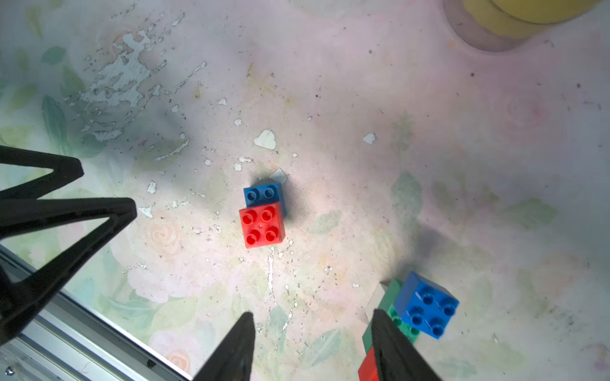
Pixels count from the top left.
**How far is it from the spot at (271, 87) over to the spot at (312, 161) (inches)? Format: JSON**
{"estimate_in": 3}

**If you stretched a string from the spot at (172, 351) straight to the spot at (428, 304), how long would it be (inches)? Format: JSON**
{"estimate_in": 10}

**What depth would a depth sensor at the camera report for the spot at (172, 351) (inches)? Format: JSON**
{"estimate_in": 9}

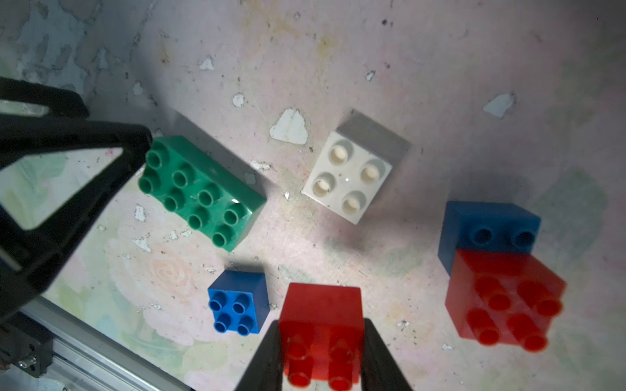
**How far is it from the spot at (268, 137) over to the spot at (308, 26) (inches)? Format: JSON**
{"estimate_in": 2}

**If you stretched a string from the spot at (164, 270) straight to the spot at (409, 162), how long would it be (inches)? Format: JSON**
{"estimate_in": 7}

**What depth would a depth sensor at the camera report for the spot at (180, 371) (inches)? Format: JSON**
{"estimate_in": 8}

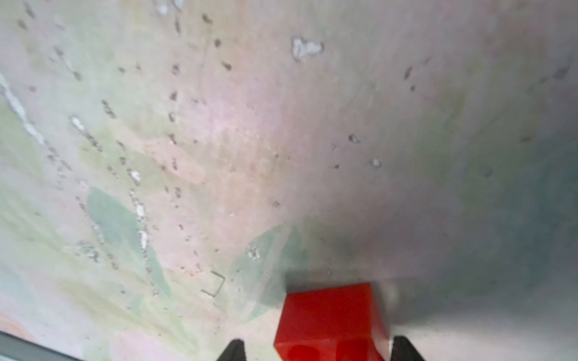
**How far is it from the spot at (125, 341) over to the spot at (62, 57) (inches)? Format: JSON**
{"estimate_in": 5}

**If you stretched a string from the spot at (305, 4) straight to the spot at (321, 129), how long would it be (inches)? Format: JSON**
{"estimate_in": 1}

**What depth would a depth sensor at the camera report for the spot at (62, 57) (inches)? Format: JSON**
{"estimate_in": 3}

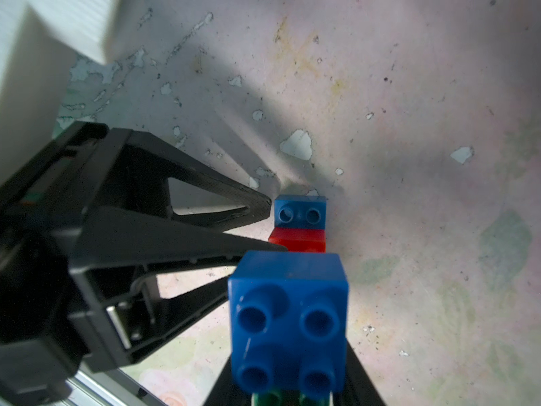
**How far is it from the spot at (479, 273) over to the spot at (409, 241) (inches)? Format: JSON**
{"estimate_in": 2}

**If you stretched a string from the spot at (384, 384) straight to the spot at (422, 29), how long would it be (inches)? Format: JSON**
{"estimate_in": 9}

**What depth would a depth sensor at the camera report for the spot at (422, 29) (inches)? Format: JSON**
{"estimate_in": 5}

